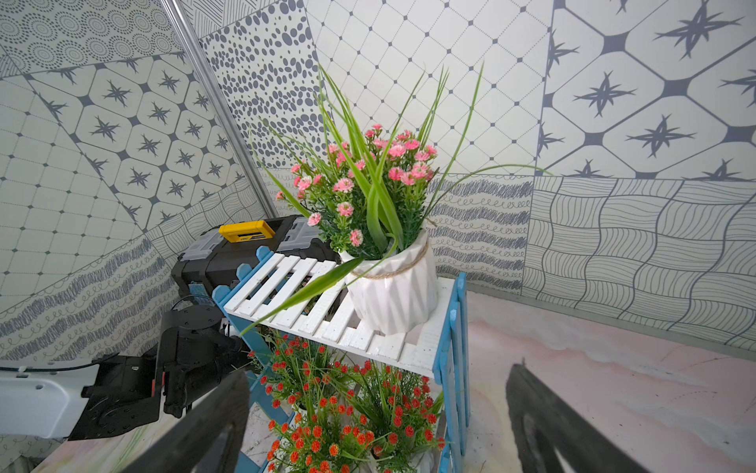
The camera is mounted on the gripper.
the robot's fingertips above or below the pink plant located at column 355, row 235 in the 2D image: Below
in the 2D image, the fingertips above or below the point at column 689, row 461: Above
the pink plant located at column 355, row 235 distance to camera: 17cm
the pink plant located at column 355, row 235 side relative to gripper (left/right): Left
